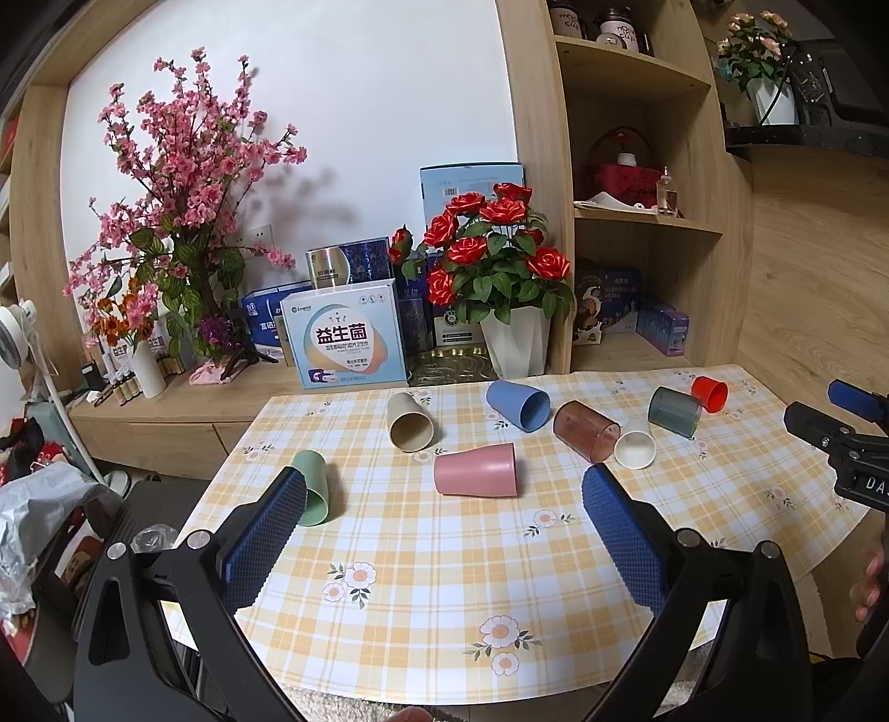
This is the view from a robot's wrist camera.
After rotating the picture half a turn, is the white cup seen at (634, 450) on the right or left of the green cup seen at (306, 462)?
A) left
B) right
A
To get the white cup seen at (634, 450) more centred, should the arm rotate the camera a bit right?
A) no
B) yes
B
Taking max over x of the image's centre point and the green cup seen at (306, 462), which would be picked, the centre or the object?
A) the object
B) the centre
B
